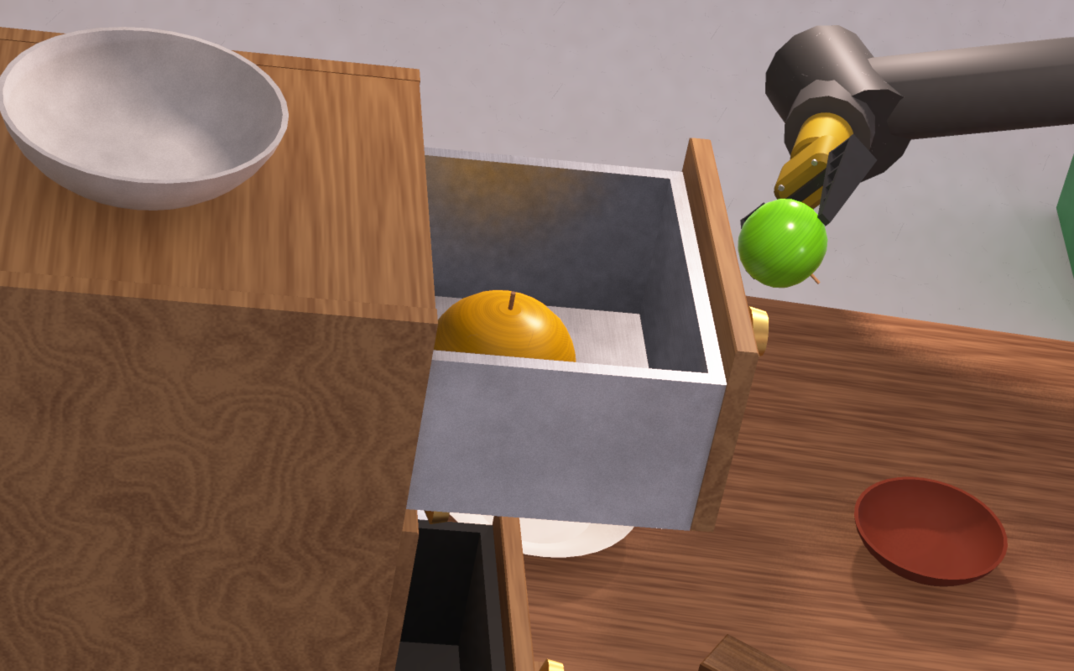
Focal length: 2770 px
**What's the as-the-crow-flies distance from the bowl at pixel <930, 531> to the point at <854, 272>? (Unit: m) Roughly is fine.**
1.5 m

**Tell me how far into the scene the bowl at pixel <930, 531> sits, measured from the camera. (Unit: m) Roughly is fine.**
2.1 m

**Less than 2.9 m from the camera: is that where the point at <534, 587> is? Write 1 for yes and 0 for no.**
1

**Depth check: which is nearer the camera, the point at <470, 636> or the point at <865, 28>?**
The point at <470, 636>

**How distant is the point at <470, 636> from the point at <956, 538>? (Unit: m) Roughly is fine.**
0.6 m

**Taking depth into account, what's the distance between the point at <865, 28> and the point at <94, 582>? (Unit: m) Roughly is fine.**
2.9 m

